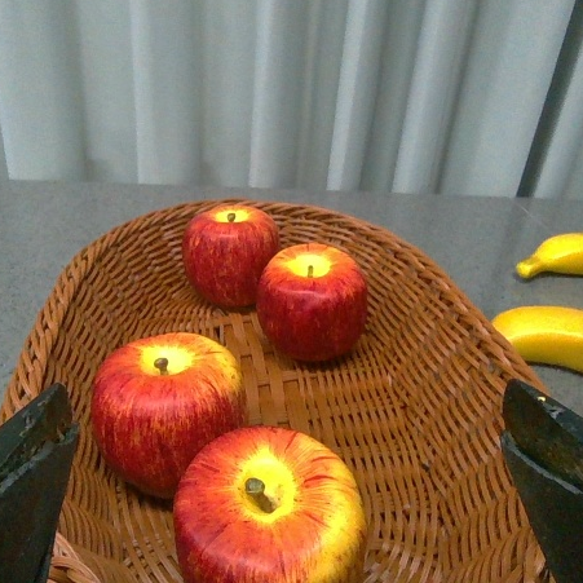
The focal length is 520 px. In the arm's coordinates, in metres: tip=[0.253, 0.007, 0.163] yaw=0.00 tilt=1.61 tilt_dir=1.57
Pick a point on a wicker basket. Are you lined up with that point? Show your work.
Wicker basket: pixel (427, 391)
Going straight down, the gripper lands: below the picture
Gap right in the picture ≈ 0.107 m
Gap up in the picture ≈ 0.146 m
Picture right, in the arm's axes = (cos(yaw), sin(yaw)) = (cos(0.00), sin(0.00)) = (1.000, 0.000)
Picture up, in the arm's axes = (-sin(yaw), cos(yaw)) = (0.000, 1.000)
Move = gap right × picture right + gap up × picture up = 0.107 × (1.000, 0.000) + 0.146 × (0.000, 1.000) = (0.107, 0.146) m
Target = tip + move = (0.253, 0.007) + (0.107, 0.146) = (0.360, 0.153) m
Length of the move = √(0.107² + 0.146²) = 0.181 m
Lined up (within 0.02 m)? 0.181 ≥ 0.02, so no
